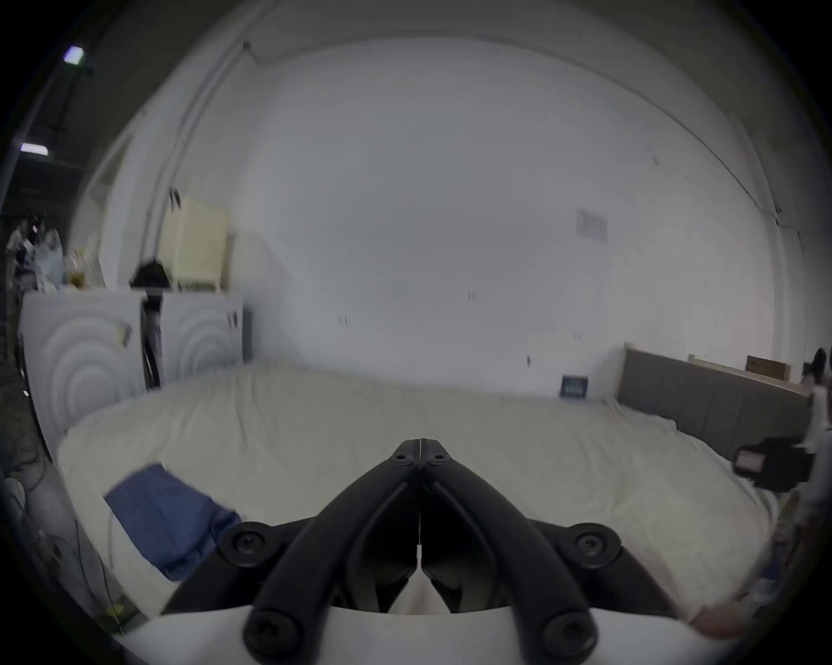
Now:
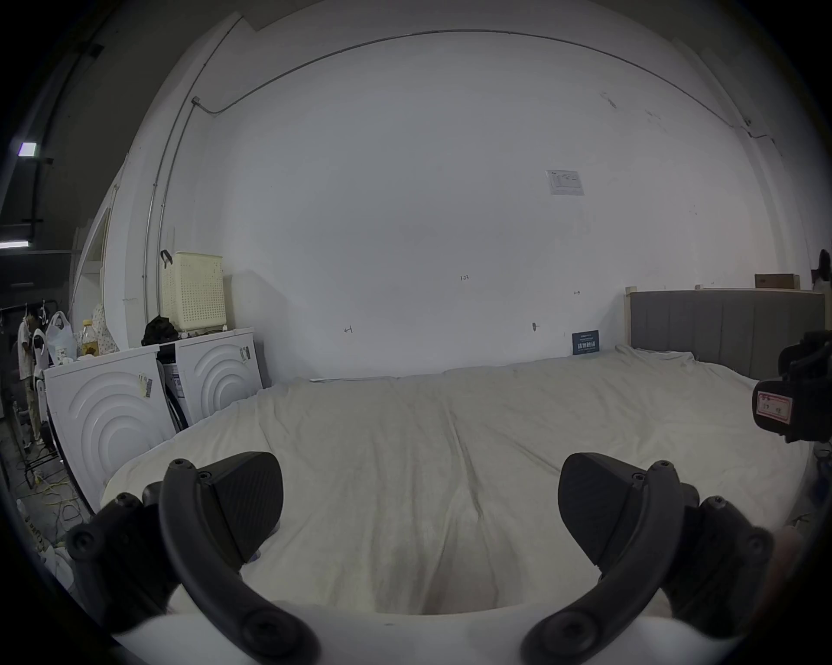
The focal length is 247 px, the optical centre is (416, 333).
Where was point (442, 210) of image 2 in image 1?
[466, 224]
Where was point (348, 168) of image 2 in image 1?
[383, 156]
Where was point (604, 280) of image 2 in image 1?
[605, 331]
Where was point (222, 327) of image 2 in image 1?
[215, 286]
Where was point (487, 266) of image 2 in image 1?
[498, 291]
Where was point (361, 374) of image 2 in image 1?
[345, 368]
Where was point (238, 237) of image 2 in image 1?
[254, 198]
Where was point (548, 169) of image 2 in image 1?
[580, 210]
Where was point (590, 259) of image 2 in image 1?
[598, 307]
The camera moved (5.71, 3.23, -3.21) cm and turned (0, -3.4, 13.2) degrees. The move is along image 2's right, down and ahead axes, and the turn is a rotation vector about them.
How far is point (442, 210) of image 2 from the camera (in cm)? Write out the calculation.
Match in image 1: (466, 224)
Lens distortion: too large to triangulate
Depth ≈ 118.0 cm
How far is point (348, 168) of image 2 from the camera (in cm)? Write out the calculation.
Match in image 1: (383, 156)
Lens distortion: too large to triangulate
Depth ≈ 120.9 cm
